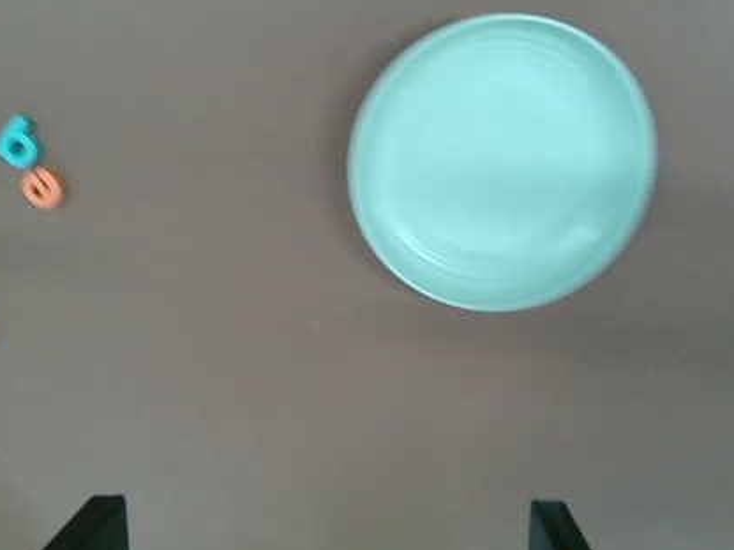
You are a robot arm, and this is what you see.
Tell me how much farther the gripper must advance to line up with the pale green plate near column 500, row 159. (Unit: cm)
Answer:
The pale green plate near column 500, row 159: 31.6 cm.
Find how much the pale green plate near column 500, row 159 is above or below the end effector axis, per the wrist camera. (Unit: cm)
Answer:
It's 9.7 cm up.
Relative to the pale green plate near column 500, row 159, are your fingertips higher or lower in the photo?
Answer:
The fingertips are lower in the photo.
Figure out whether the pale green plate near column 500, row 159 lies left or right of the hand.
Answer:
Right, I think.
